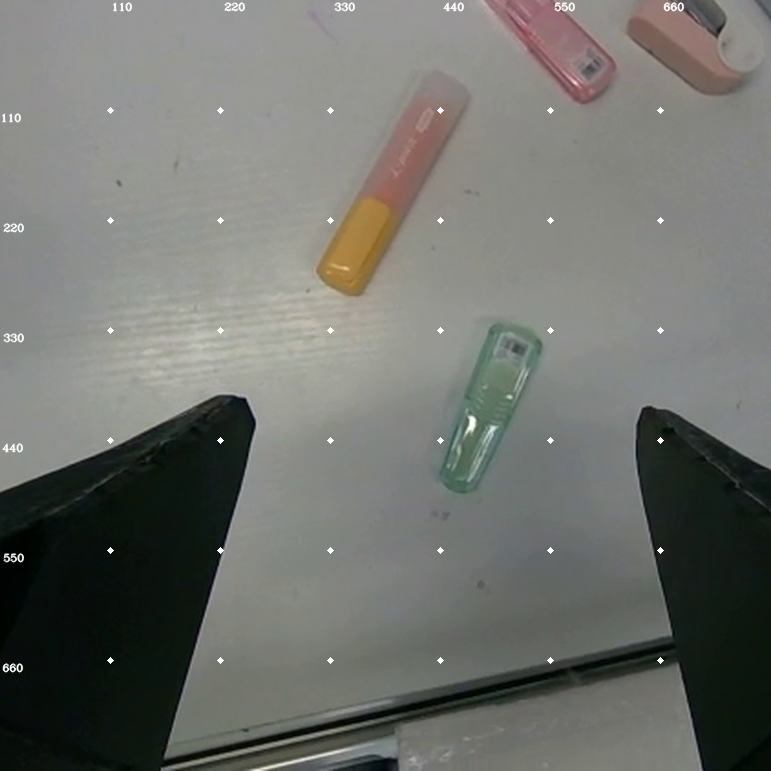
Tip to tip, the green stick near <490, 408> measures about nine centimetres.
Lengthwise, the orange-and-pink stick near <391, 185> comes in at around twelve centimetres.
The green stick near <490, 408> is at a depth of thirty-five centimetres.
